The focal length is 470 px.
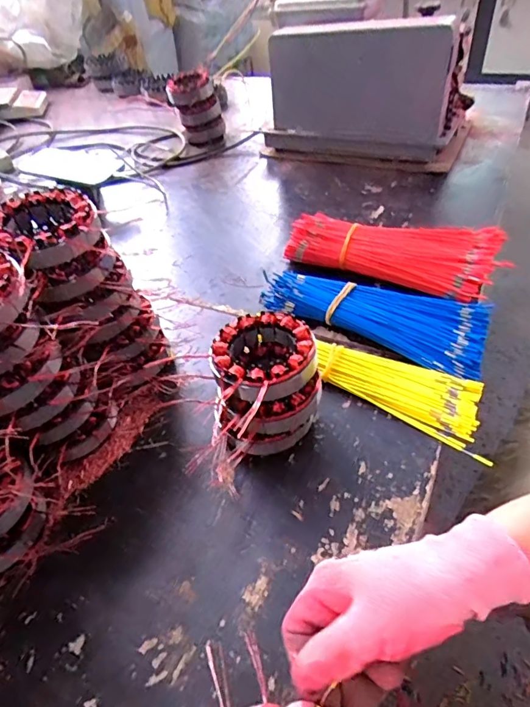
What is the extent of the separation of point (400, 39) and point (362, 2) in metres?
0.114

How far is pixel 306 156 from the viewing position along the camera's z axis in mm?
852

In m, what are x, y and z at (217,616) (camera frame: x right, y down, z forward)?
(-0.034, 0.185, 0.333)

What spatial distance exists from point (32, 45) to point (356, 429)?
1.456 metres

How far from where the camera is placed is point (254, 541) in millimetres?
369

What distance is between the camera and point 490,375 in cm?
117.9

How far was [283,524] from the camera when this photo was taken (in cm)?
37.6

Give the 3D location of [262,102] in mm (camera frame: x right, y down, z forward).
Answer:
(-6, -558, 1053)

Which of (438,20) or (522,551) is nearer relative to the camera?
(522,551)

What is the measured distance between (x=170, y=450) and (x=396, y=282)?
32.4cm

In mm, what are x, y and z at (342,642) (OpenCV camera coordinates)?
(40, 150, 245)

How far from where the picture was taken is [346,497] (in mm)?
386

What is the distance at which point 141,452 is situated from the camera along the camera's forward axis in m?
0.443

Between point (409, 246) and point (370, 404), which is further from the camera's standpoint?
point (409, 246)

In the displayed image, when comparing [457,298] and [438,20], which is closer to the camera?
[457,298]

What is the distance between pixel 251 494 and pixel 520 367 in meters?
1.013

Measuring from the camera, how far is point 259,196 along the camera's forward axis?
2.681 ft

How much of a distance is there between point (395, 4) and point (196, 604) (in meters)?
2.175

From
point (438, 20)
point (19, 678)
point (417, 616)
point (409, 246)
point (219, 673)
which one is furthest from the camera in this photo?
point (438, 20)

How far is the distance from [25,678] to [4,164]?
3.008ft

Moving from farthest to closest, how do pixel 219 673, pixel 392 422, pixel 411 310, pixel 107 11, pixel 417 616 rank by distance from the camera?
pixel 107 11, pixel 411 310, pixel 392 422, pixel 219 673, pixel 417 616

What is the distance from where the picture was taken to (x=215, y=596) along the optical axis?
34.3cm

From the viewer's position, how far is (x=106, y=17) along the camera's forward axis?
161.4 centimetres
